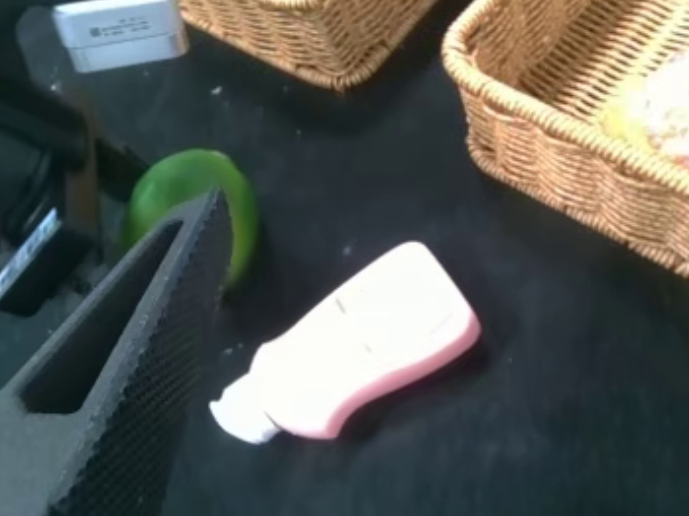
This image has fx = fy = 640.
On which side should I place a label so it sits over the green lemon-shaped fruit at pixel (191, 174), left or right? -> left
Suppose the pink squeeze bottle at pixel (361, 343) is moved to where the green lemon-shaped fruit at pixel (191, 174) now sits. Which way does it go in the image, right or left? -> left
